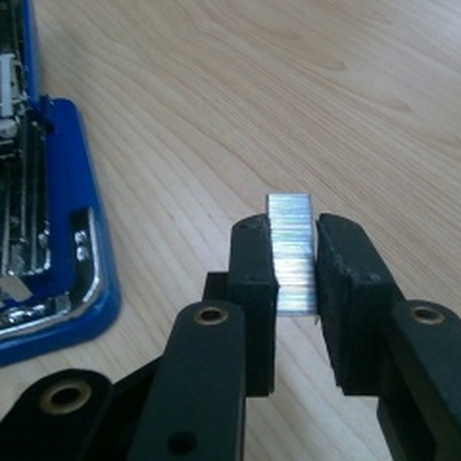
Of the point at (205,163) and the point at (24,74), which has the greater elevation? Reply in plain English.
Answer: It's the point at (24,74).
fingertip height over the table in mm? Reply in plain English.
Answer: The tips are 53 mm up.
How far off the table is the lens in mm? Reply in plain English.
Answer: It's 150 mm up.
